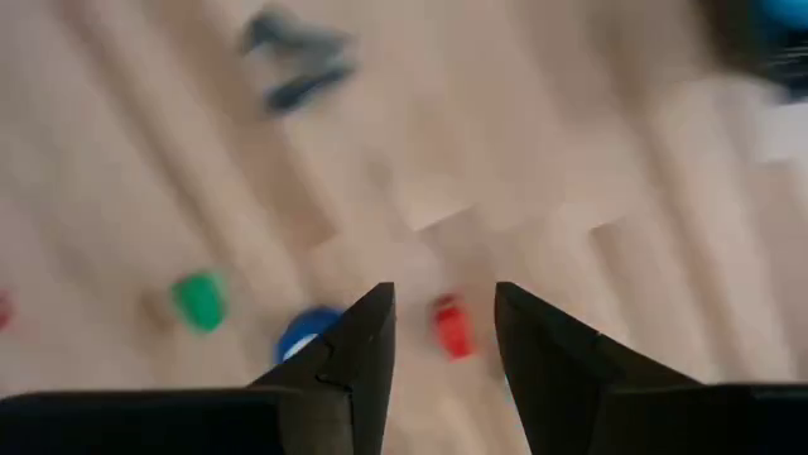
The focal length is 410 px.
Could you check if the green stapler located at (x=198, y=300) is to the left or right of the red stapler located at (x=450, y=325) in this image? left
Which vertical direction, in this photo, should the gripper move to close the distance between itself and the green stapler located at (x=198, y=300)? down
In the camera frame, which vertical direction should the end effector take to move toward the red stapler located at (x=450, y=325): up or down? down
